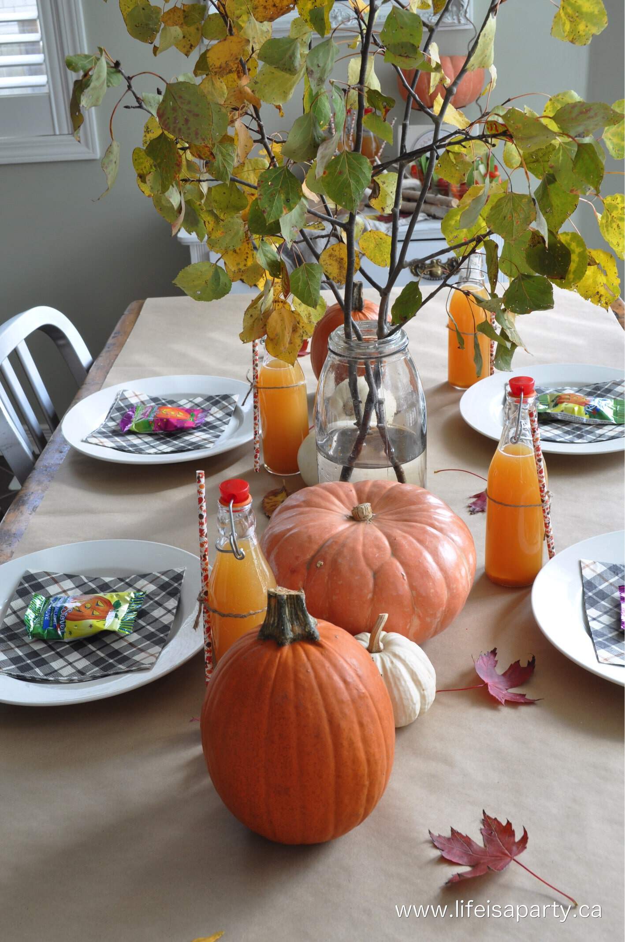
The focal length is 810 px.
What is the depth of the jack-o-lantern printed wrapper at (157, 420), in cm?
129.2
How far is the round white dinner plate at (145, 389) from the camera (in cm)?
133.9
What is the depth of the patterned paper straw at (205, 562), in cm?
73.3
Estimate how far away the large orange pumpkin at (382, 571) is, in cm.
79.2
